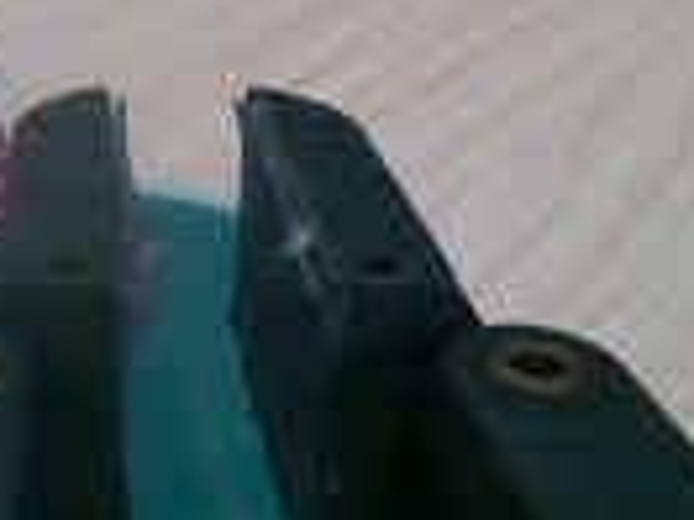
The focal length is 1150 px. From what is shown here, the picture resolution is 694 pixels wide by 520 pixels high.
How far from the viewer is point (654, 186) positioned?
1.041 feet

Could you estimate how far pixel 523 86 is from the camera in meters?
0.33

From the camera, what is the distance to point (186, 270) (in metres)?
0.15

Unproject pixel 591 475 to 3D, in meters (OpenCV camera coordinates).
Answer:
(0.012, 0.011, 0.068)

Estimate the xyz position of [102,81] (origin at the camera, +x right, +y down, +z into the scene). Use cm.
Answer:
(-6.2, -4.5, 28.3)

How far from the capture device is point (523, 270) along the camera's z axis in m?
0.29

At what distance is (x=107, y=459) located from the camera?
0.08 m

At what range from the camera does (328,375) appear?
8.0 centimetres

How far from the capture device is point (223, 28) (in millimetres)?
306

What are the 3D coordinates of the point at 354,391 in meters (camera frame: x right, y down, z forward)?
(0.000, 0.009, 0.080)

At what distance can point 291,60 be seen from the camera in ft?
1.01

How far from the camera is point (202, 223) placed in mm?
138
